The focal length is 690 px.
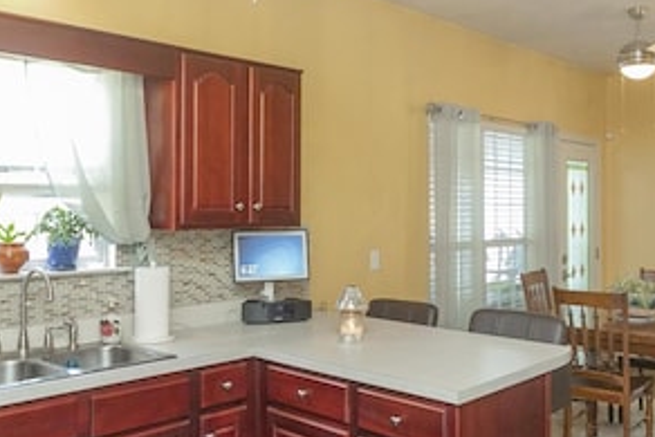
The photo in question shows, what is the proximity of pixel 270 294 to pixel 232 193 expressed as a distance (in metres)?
0.62

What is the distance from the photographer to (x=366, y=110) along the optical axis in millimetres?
4117

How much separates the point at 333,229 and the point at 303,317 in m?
0.68

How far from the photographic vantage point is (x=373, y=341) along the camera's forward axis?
2.87 m

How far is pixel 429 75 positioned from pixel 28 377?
3.02 metres

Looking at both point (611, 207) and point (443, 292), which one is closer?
point (443, 292)

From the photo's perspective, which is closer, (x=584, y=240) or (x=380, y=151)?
(x=380, y=151)

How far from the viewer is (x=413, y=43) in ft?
14.5

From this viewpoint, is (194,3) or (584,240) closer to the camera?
(194,3)

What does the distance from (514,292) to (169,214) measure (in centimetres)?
315

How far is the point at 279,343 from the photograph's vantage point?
2872 mm

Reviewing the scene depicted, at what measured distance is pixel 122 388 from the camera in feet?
8.10

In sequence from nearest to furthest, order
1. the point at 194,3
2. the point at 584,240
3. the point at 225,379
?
the point at 225,379, the point at 194,3, the point at 584,240

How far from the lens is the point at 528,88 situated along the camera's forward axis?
543 cm

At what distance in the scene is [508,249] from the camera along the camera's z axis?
205 inches

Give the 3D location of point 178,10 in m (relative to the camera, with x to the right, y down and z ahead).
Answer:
(-0.69, -0.98, 3.27)

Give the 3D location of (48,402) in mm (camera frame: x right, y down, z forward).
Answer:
(-896, 593, 2316)

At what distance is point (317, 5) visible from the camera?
3850mm

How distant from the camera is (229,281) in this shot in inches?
136

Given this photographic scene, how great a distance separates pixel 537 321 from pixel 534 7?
87.1 inches

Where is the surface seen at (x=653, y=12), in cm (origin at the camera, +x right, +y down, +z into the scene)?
(209, -132, 426)

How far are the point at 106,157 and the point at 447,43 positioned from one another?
2.59 m

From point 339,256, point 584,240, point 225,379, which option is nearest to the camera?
point 225,379
